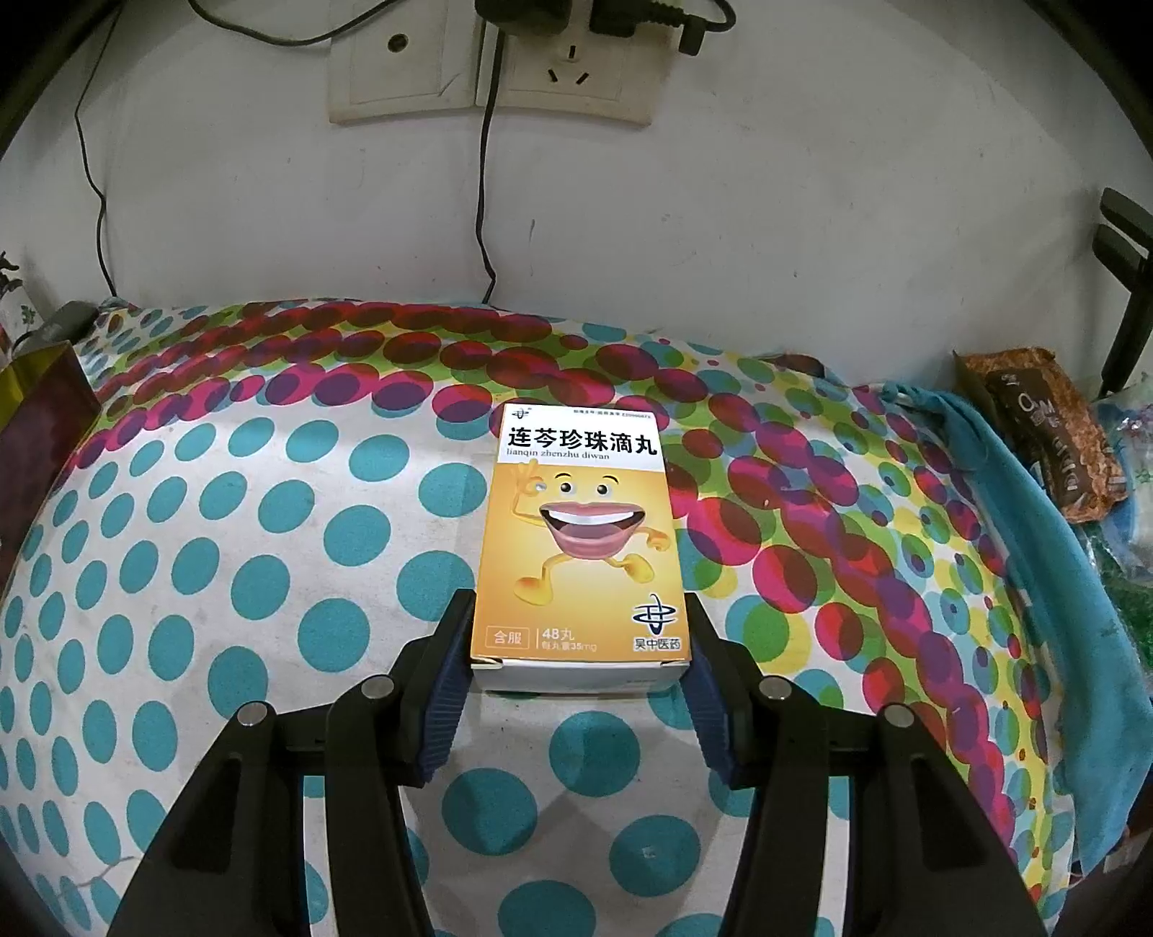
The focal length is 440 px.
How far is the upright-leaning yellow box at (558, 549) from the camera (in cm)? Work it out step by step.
Real size ≈ 5.0 cm
Edge pixels: (483, 545), (677, 556)
Apparent size = √((677 - 483)² + (556 - 545)²) = 194 px
Distance = focal length · real size / apparent size = 440 · 5.0 / 194 = 11.3 cm
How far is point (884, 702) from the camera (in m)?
0.116
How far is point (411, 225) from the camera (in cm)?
20.4
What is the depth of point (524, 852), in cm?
8.4
